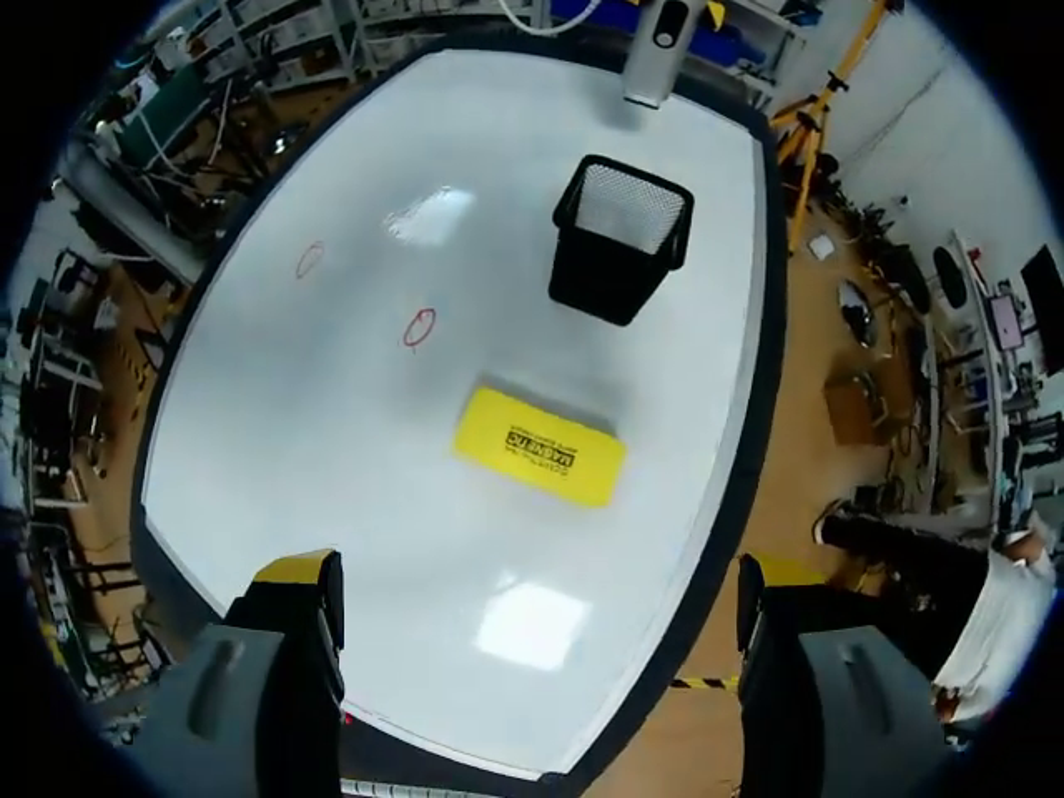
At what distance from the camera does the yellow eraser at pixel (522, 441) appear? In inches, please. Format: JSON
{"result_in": 9.0}
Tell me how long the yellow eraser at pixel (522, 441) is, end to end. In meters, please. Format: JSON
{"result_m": 0.111}
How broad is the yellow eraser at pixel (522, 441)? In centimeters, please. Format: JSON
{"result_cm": 4.7}
